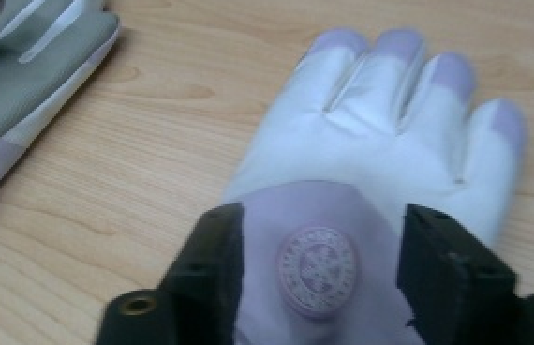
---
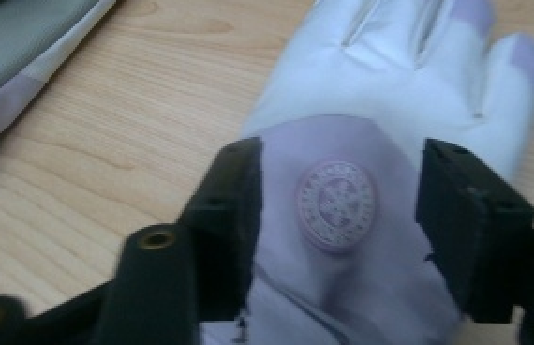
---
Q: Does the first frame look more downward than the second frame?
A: No.
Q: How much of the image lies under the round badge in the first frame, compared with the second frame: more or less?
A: Less.
